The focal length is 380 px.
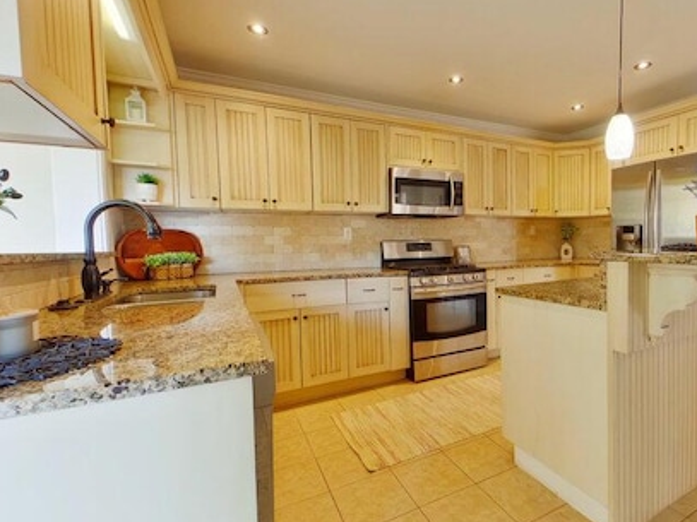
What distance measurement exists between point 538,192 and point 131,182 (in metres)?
3.67

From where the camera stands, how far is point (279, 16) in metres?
2.37

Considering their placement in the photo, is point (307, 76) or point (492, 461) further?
point (307, 76)

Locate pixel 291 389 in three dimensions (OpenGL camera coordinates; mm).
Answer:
(-358, -937, -2891)

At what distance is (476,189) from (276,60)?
207 cm

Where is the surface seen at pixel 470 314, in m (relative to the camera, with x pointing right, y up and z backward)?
(1.13, -0.48, -3.25)

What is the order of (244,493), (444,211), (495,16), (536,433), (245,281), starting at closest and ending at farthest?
(244,493), (536,433), (495,16), (245,281), (444,211)

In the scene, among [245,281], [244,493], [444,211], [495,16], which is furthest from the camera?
[444,211]

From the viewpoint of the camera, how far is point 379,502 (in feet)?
5.67

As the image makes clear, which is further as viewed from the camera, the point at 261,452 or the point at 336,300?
the point at 336,300

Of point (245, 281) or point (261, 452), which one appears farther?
point (245, 281)

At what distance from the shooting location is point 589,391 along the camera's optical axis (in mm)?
1367

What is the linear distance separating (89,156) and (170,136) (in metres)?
0.56

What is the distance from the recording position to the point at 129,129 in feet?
9.29

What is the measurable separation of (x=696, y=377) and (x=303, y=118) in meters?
3.05

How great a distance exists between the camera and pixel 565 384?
4.86ft

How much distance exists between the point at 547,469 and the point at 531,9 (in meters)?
2.48

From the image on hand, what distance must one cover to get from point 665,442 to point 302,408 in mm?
2244

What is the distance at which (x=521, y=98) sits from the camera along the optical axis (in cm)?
327

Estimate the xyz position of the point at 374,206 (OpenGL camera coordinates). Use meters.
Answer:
(0.27, 0.48, -3.32)

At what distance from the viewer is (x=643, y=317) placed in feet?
3.97

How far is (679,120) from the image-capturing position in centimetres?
261

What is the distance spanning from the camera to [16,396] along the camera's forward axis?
701 mm
